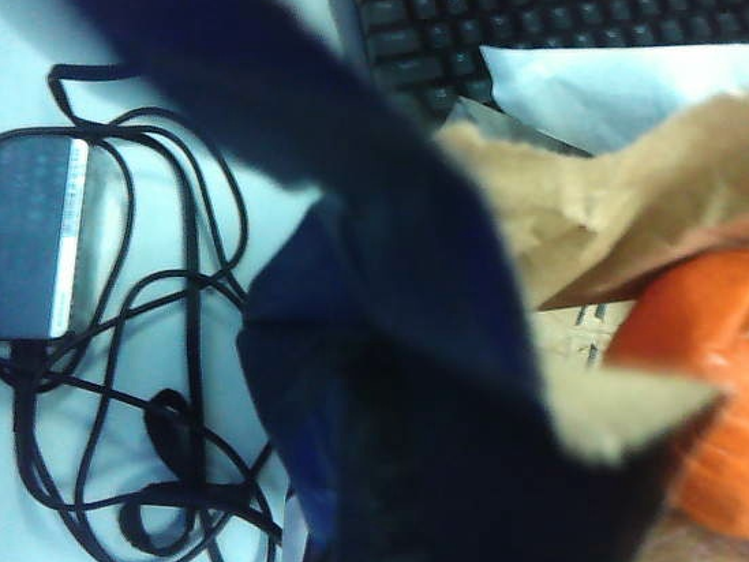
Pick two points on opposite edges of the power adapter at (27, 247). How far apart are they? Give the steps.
Actual span ~ 10.9 cm
Endpoints: (18, 338), (39, 135)
Span in the image = sqrt((39 - 18)**2 + (338 - 135)**2) = 204 px
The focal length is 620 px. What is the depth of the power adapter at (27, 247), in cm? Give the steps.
Distance = focal length * actual span / span in the image = 620 * 10.9 / 204 = 33.1 cm
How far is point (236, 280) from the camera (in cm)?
35.1
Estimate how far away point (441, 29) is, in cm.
37.1
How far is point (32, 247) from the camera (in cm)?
31.7
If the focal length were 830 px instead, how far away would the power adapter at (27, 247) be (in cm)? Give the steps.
Distance = focal length * actual span / span in the image = 830 * 10.9 / 204 = 44.3 cm
